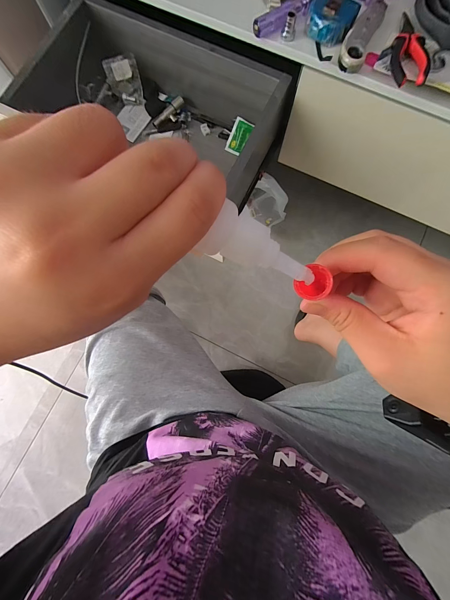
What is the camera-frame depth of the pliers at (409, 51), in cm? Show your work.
Edge pixels: (404, 15), (420, 86)
True span parallel to the image plane ≈ 10.5 cm
Apparent span = √((420 - 404)² + (86 - 15)²) = 73 px
Focal length ≈ 260 px
Depth = focal length × true span / apparent span = 260 × 10.5 / 73 = 37.4 cm
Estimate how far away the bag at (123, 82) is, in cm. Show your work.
Edge pixels: (117, 55), (129, 104)
True span parallel to the image plane ≈ 11.3 cm
Apparent span = √((129 - 117)² + (104 - 55)²) = 50 px
Depth = focal length × true span / apparent span = 260 × 11.3 / 50 = 58.8 cm
